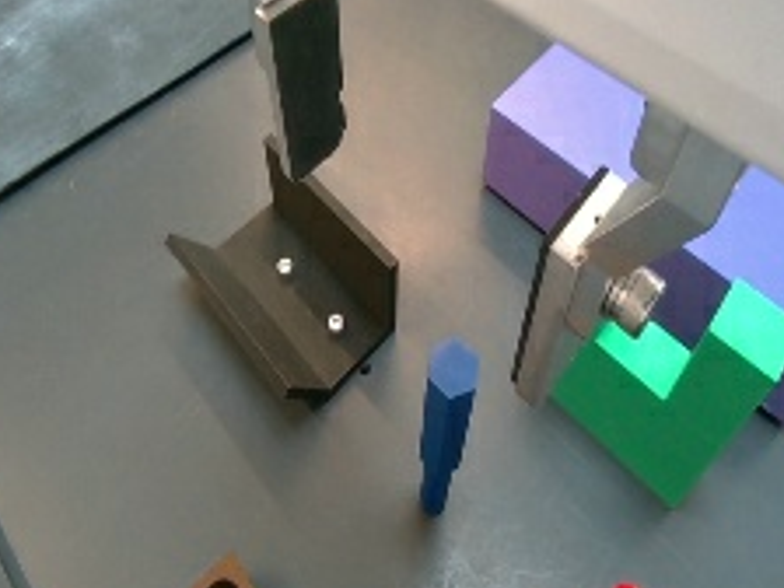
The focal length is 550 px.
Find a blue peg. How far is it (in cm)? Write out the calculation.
Position in the image: (449, 425)
Opposite edges: (424, 425), (465, 431)
Size in pixels = sqrt((465 - 424)**2 + (431 - 425)**2) = 41 px
True size ~ 1.8 cm
Depth = focal length * true size / size in pixels = 550 * 1.8 / 41 = 24.1 cm
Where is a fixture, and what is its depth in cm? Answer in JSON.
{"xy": [295, 285], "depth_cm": 36.3}
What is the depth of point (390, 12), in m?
0.51
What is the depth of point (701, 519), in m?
0.30
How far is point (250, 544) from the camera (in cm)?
29.4
